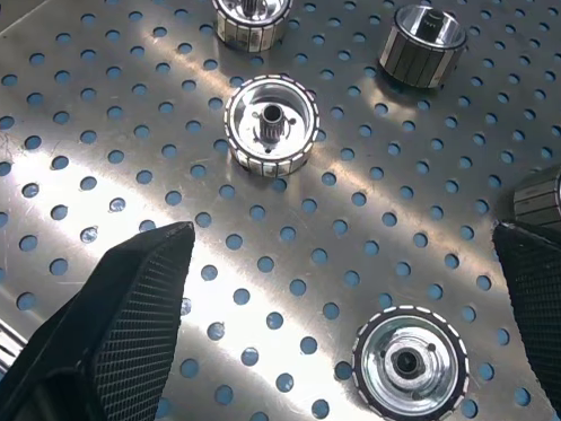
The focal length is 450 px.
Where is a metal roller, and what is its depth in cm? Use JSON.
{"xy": [426, 43], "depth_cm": 20.8}
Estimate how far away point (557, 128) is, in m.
0.24
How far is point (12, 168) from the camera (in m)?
0.18
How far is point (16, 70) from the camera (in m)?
0.20
